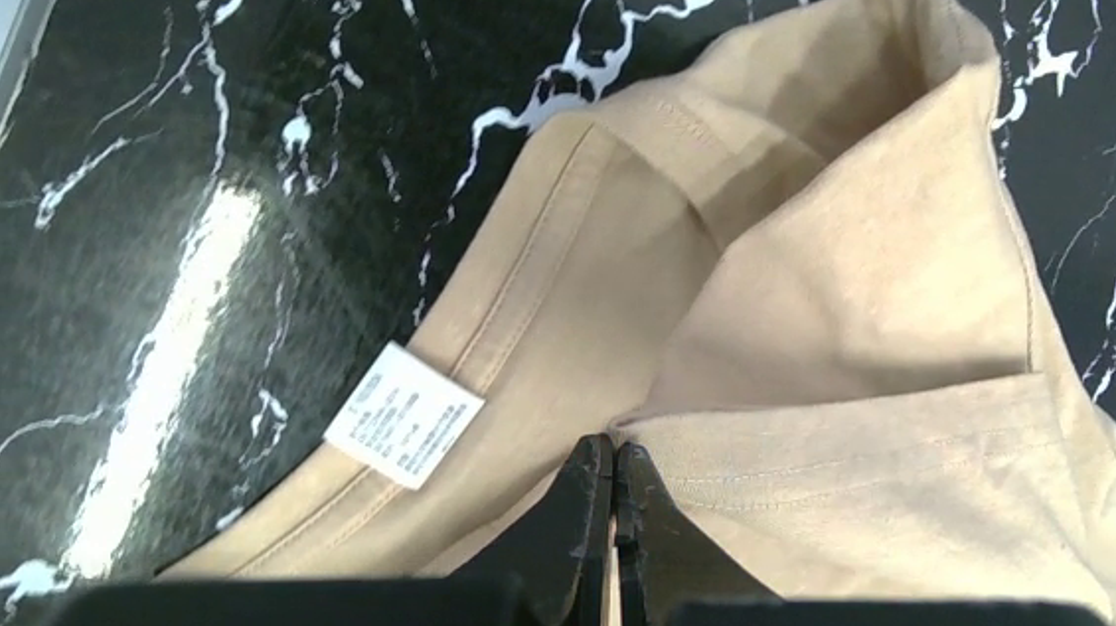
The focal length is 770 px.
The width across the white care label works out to three centimetres.
